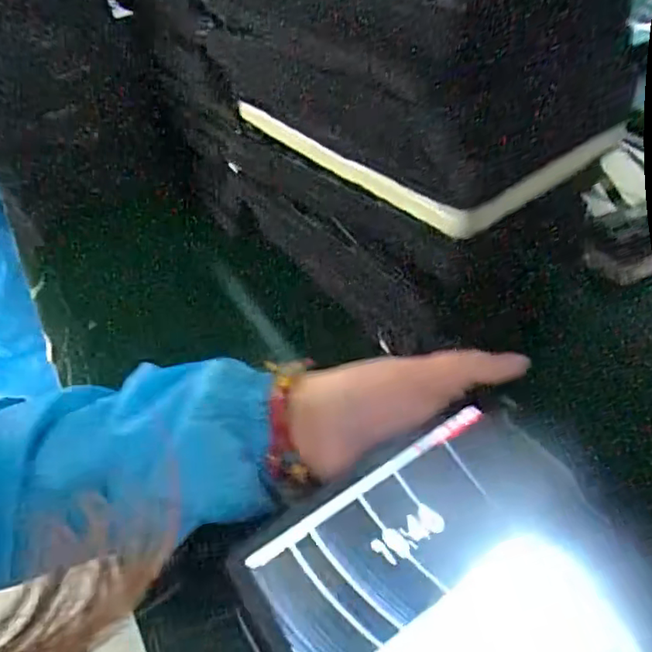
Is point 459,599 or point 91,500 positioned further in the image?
point 91,500

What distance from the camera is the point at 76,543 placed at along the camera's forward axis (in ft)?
0.931

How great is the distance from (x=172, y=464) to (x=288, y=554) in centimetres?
7.1

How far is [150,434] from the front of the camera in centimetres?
28.8

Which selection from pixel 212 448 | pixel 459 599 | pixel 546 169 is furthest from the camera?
pixel 546 169

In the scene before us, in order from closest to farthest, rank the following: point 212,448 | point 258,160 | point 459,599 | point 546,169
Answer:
point 459,599 → point 212,448 → point 546,169 → point 258,160

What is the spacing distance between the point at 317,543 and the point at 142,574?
94 millimetres

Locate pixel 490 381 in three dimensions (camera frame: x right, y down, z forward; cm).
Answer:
(8.1, 2.7, 29.0)

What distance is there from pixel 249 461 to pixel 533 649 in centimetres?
14.7

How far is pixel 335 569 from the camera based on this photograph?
262 millimetres

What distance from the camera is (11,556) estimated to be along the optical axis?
278 mm

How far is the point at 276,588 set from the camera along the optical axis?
0.850 ft

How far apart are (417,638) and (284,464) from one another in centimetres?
9.8

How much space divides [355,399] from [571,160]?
198 millimetres

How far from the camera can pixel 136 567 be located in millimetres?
291

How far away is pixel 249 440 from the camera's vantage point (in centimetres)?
28.9

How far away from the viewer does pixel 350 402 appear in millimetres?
301

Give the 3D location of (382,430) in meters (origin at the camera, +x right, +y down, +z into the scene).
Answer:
(0.029, 0.054, 0.302)

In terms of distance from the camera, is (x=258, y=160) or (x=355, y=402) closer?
(x=355, y=402)

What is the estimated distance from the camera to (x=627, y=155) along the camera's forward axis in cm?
61.1

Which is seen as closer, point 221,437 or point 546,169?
point 221,437

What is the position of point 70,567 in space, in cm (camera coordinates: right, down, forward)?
(-12.3, 11.6, 28.3)
